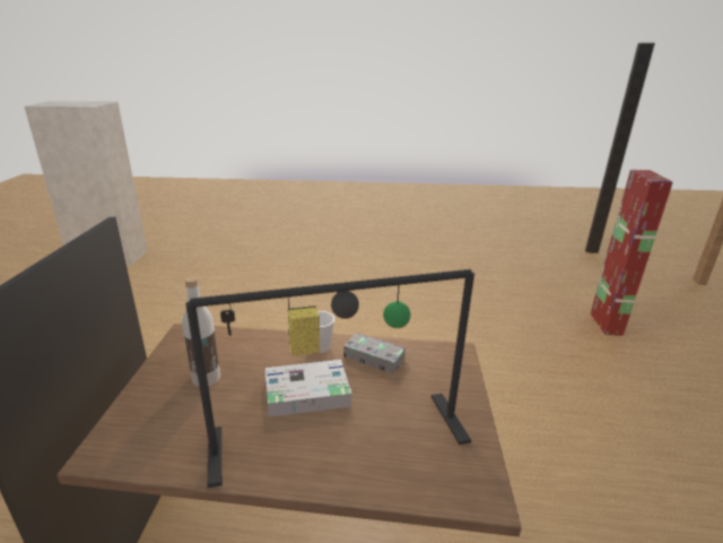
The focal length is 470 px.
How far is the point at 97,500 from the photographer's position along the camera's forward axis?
130.9 cm

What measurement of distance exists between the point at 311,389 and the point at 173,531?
3.070 feet

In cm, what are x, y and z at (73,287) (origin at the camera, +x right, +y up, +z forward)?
(-74.7, -4.6, 116.1)

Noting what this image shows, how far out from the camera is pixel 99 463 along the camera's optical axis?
3.204ft

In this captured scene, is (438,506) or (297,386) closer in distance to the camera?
(438,506)

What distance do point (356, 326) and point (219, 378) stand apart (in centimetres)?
161.1

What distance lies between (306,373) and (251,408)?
164mm

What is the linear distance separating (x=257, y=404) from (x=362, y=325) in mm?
1689

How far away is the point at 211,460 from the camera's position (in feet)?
3.23

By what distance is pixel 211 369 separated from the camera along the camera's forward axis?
3.941 feet

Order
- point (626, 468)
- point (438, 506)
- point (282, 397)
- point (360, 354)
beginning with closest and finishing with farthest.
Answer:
1. point (438, 506)
2. point (282, 397)
3. point (360, 354)
4. point (626, 468)

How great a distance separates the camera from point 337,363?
4.104 feet

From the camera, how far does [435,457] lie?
103.9cm

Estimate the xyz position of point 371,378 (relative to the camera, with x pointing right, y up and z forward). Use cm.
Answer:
(2.3, -29.2, 126.9)

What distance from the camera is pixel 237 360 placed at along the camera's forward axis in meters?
1.32

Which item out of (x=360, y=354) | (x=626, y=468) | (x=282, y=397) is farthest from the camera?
(x=626, y=468)

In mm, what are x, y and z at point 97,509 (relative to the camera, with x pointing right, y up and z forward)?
(-772, -700, 1311)

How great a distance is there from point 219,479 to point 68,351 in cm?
55.3

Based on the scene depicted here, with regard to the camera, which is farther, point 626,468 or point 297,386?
point 626,468

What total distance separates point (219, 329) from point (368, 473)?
2.285ft

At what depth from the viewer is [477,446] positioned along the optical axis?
1074mm

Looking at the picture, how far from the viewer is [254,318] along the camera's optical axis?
285.9 centimetres
